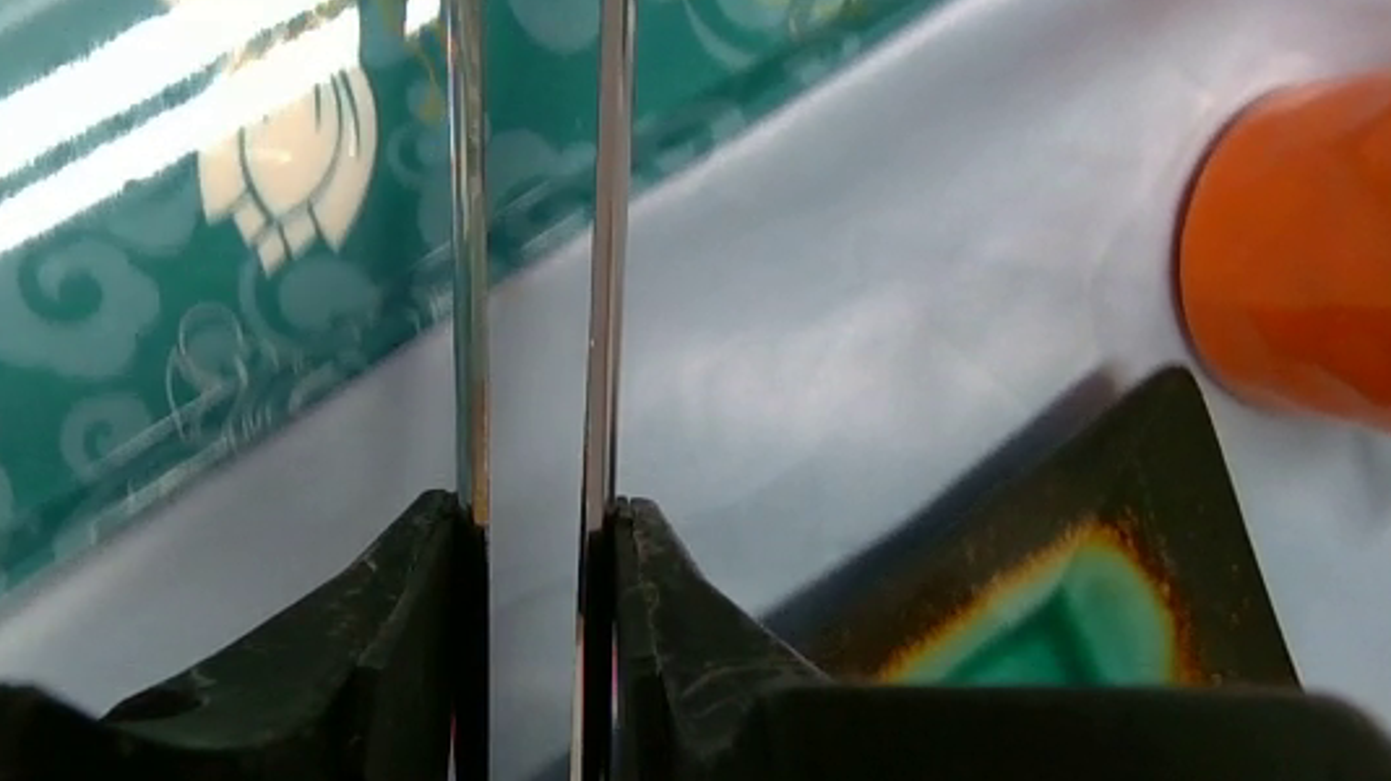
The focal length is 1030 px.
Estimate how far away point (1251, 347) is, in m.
0.238
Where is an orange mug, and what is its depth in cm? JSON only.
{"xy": [1306, 227], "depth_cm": 21.8}
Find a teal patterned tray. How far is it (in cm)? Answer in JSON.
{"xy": [108, 188], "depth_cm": 17.4}
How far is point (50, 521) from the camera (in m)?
0.177
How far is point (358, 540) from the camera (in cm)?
19.2
